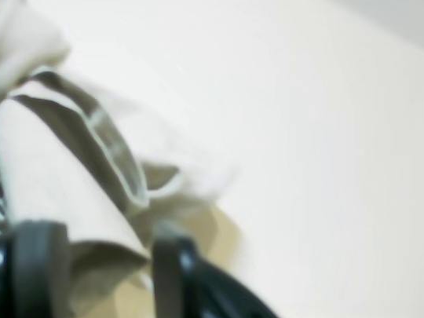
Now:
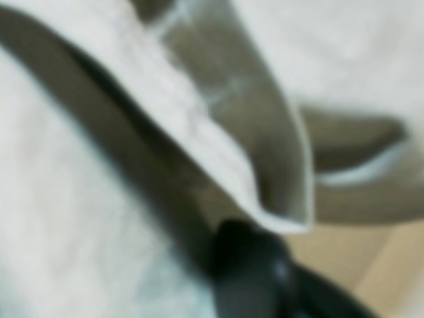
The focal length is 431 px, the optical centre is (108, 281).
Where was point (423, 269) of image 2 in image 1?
[244, 269]
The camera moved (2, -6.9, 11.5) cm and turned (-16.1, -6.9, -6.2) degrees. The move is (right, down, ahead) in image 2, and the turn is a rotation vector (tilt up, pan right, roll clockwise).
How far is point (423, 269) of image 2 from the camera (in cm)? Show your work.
Match in image 1: (244, 269)
Lens distortion: small
Without the rotation = (244, 269) rotated by (16.1, 6.9, 6.2) degrees = (319, 160)
Shift in y = 160 - 269 = -109 px
Pixels from centre = 160 - 281 = -121 px
Depth = (focal length · move down - pixels from centre · move ahead) / shift = (431 · (-6.9) - (-121) · 11.5) / (-109) = (-2973.9 - (-1391.5)) / (-109) = -1582.4 / (-109) = 14.5 cm
